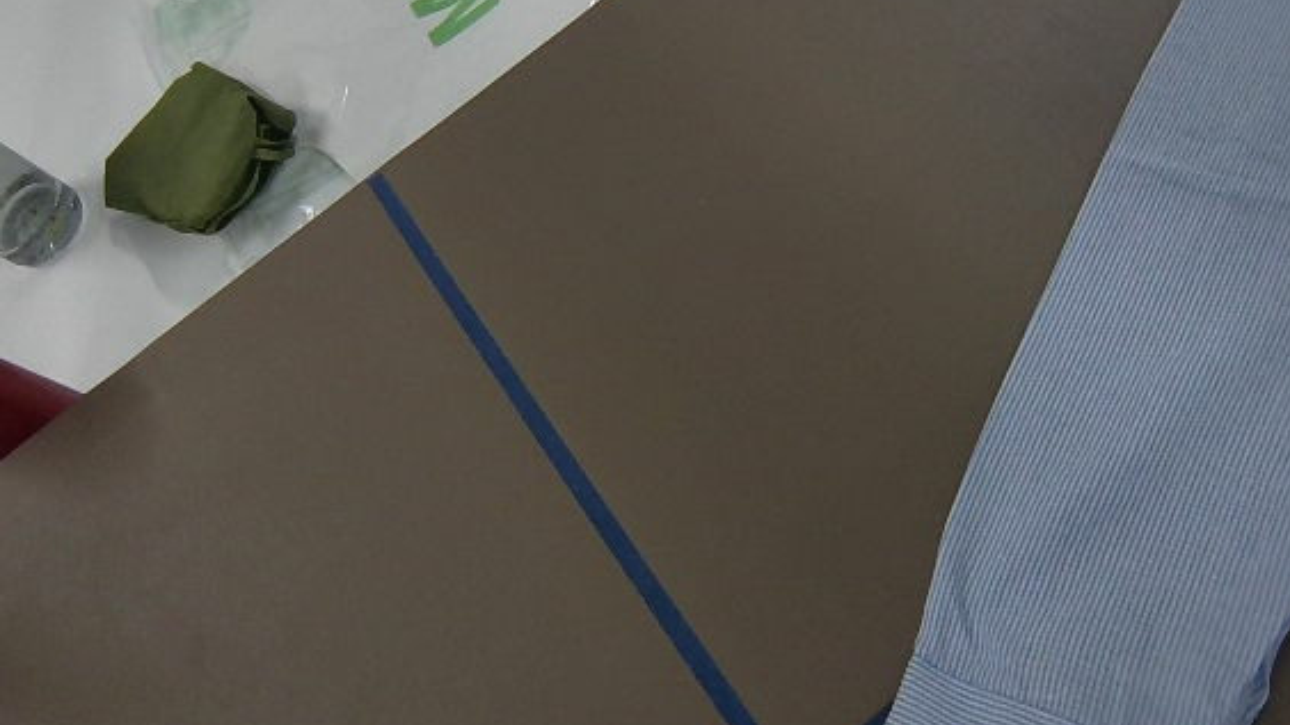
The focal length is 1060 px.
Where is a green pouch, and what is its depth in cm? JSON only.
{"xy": [190, 165], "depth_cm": 74.0}
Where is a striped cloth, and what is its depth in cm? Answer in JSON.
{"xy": [1238, 376], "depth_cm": 43.7}
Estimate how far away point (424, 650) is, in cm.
48.0
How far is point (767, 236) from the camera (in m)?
0.52
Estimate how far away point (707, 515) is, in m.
0.47
